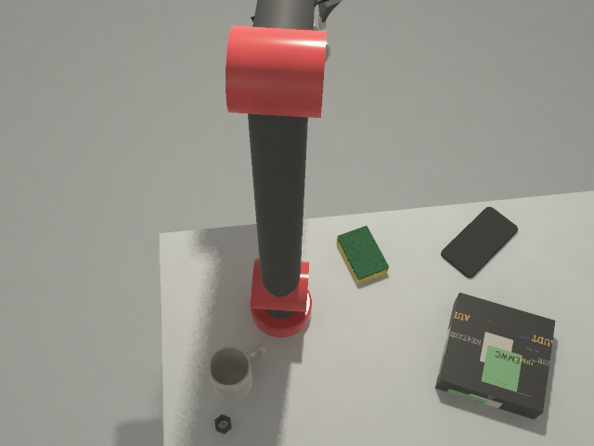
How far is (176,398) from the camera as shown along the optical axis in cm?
112.5

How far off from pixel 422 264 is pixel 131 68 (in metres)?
1.62

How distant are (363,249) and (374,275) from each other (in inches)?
2.08

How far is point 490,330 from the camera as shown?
114.8 centimetres

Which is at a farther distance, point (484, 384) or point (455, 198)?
point (455, 198)

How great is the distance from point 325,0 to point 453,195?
1.28 m

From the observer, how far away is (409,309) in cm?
121.4

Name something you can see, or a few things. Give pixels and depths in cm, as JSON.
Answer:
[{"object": "sponge", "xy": [362, 255], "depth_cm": 124.0}]

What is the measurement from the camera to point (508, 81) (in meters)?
2.48

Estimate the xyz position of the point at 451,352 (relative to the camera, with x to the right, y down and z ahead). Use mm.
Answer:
(260, 218, 1126)

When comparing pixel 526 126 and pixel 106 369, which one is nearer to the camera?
pixel 106 369

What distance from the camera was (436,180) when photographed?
2247 millimetres

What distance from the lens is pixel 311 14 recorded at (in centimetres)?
70.7

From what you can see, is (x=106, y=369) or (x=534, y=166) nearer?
(x=106, y=369)

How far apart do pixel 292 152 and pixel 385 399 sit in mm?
572

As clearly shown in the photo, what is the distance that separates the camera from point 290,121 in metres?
0.67

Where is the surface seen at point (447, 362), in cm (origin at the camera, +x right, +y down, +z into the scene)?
(25.2, 23.3, 111.7)

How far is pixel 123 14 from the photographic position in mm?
2620
